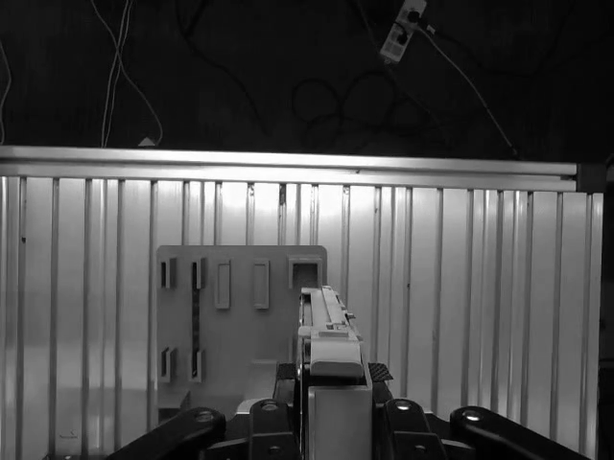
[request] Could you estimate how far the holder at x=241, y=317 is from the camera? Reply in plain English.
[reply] About 18.3 in from the camera.
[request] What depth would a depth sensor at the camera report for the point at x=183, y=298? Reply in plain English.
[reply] 18.2 in.
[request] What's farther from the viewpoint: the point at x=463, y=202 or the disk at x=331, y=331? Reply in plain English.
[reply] The point at x=463, y=202 sits farther back.
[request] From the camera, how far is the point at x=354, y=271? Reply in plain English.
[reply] The depth is 19.0 in.
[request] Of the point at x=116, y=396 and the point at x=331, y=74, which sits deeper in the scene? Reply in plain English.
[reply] The point at x=331, y=74 is the farther one.
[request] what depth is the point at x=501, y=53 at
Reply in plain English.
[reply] I'd estimate 52.3 in.
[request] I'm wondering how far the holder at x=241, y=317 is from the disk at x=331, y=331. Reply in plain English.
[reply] Close to 13.2 in.
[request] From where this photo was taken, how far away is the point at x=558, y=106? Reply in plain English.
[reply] Somewhere near 52.9 in.
